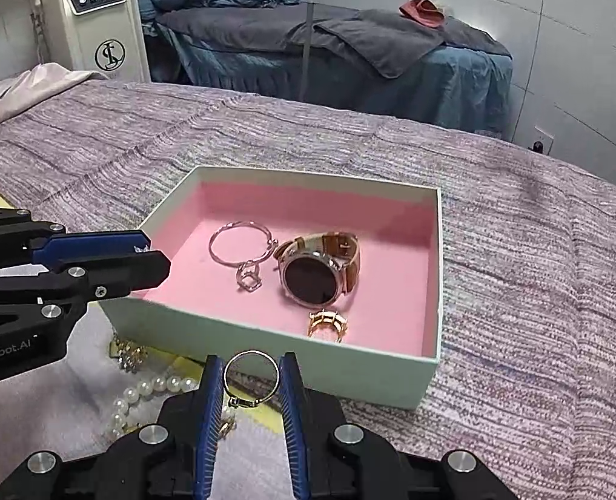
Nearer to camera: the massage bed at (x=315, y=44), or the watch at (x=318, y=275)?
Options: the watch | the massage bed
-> the watch
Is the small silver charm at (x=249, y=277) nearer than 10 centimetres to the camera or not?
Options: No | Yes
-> No
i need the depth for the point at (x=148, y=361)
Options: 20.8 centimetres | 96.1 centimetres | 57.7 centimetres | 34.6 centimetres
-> 20.8 centimetres
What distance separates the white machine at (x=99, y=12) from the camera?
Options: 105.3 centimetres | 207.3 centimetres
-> 105.3 centimetres
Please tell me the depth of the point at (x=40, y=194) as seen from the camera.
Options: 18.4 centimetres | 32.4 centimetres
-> 32.4 centimetres
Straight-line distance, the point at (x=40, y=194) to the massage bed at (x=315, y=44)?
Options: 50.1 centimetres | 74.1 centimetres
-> 74.1 centimetres
